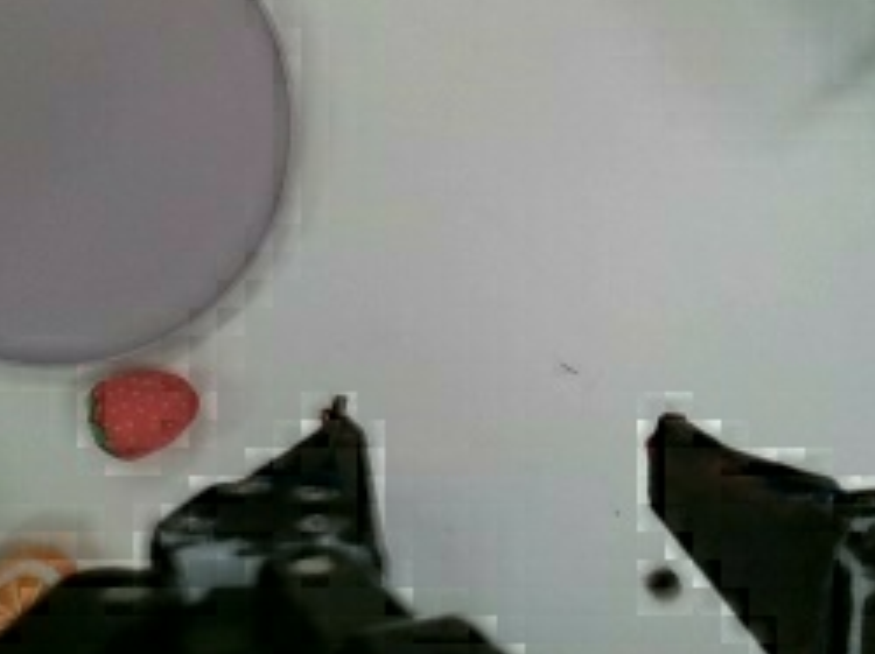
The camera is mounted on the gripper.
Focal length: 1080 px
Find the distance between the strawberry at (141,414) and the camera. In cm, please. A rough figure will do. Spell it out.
Forty-nine centimetres.

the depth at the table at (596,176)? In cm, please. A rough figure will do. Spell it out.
Fifty-one centimetres.

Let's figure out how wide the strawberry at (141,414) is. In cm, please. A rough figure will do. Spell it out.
Five centimetres.

